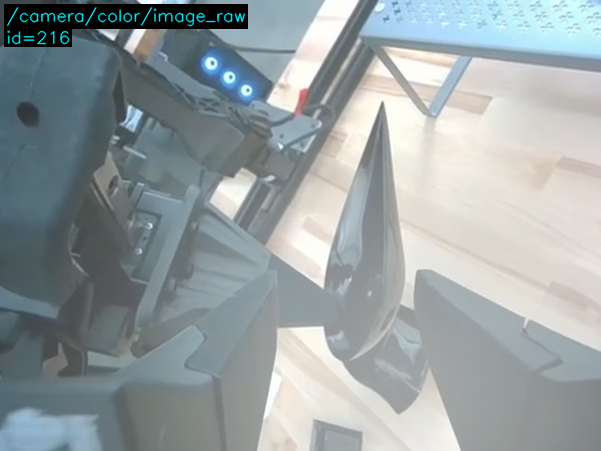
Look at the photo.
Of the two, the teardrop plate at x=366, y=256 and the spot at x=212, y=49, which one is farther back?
the spot at x=212, y=49

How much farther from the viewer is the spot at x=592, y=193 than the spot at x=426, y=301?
24.3 cm

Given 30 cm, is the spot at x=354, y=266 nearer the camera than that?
yes

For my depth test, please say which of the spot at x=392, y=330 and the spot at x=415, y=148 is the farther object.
the spot at x=415, y=148

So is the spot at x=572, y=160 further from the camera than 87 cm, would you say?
no

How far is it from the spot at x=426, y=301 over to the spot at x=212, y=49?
211.2 cm

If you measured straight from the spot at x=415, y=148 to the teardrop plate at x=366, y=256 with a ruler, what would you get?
36.0 cm

